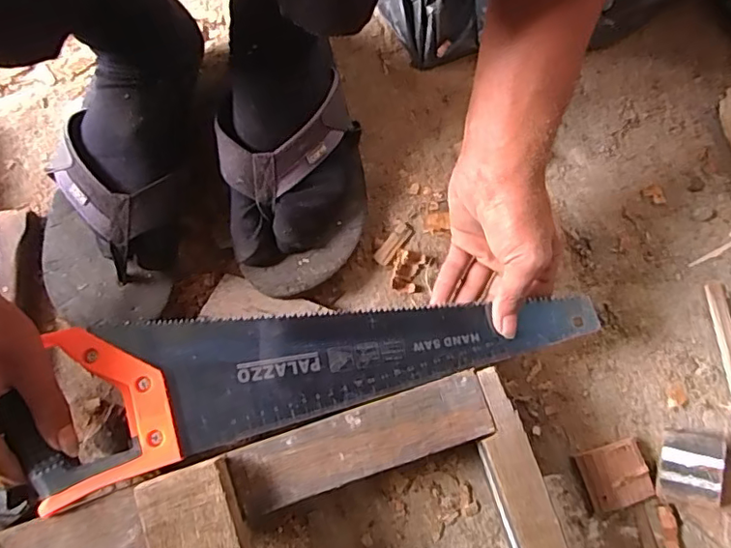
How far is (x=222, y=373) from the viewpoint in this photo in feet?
1.277

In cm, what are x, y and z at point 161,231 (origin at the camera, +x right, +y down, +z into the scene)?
(-16.1, -3.4, 43.0)

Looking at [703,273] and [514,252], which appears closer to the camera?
[514,252]

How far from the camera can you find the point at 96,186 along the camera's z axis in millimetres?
413

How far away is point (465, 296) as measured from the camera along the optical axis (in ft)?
1.344

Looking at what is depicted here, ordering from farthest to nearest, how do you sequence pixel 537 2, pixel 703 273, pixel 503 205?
1. pixel 703 273
2. pixel 503 205
3. pixel 537 2

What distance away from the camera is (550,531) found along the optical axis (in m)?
0.368

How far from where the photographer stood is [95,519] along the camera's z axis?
0.362 meters

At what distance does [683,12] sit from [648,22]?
0.033 meters

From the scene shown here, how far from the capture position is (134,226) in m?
0.413

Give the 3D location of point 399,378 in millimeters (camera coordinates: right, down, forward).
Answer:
(24, 75, 392)

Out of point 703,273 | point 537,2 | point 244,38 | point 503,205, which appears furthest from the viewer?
point 703,273

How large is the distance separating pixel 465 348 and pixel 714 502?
0.701 feet

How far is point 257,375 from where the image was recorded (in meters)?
0.390

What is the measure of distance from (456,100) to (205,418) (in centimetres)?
34.3

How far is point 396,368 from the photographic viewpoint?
39.4 cm

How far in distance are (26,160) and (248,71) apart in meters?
0.233

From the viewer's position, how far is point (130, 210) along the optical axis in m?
0.410

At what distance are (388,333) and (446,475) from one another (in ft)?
0.414

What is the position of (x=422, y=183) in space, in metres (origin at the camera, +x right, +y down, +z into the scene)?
(0.049, -0.079, 0.481)

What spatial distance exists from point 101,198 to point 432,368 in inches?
10.99

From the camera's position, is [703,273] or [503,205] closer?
[503,205]

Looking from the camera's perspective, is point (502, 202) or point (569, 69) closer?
point (569, 69)
